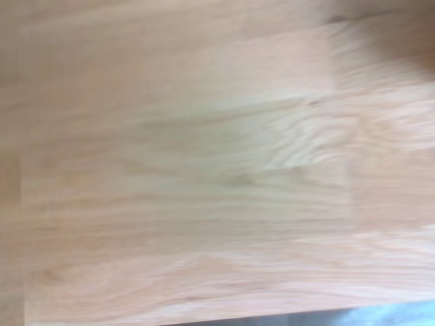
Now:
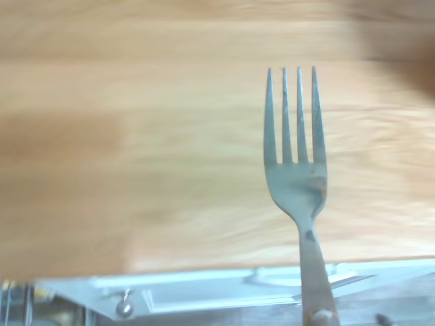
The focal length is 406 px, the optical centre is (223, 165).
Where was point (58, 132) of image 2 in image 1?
out of view
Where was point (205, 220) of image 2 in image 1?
[82, 284]
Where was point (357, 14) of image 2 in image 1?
out of view
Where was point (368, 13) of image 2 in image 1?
out of view
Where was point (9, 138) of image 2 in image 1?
out of view
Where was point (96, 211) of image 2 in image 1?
out of view
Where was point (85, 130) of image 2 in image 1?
out of view
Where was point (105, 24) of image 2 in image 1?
out of view
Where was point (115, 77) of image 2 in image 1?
out of view
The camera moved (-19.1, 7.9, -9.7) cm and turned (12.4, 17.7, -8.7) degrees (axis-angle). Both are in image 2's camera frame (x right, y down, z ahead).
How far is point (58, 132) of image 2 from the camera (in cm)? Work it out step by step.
Same point in image 1: out of view, so can't triangulate
Depth by eye ≈ 34.2 cm
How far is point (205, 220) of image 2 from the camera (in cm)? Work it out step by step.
Same point in image 1: (82, 284)
Lens distortion: small
With the camera's turn undone = (82, 284) rotated by (-12.4, -17.7, 8.7) degrees = (-138, 382)
Parallax in x = -138 − 205 = -343 px
Pixels from centre = -138 − 223 = -361 px
Depth = (focal length × move right − pixels from centre × move ahead) ÷ parallax = (406 × (-19.1) − (-361) × (-9.7)) ÷ (-343) = (-7754.6 − 3501.7) ÷ (-343) = -11256.3 ÷ (-343) = 32.8 cm
